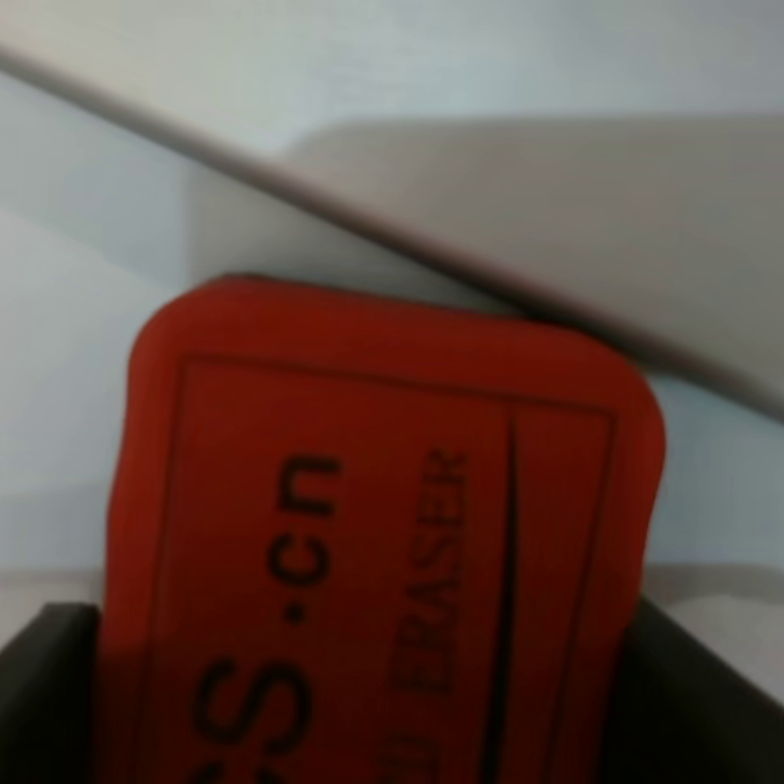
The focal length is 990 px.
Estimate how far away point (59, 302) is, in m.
0.123
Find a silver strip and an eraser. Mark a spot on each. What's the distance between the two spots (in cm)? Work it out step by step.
Silver strip: pixel (476, 263), depth ≈ 11.9 cm
Eraser: pixel (378, 541), depth ≈ 10.2 cm
Offset in the image plane ≈ 3.3 cm
Depth offset = 11.9 - 10.2 = 1.7 cm
Total distance = sqrt(offset in the image plane^2 + depth offset^2) = sqrt(3.3^2 + 1.7^2) = 3.7 cm
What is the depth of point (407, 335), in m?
0.101
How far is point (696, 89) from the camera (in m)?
0.113
